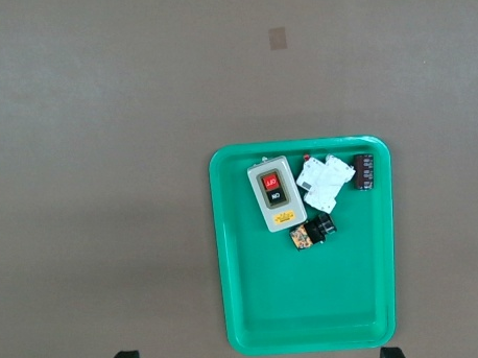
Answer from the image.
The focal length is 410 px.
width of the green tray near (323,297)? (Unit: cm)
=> 26.5
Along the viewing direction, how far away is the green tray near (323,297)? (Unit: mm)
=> 649
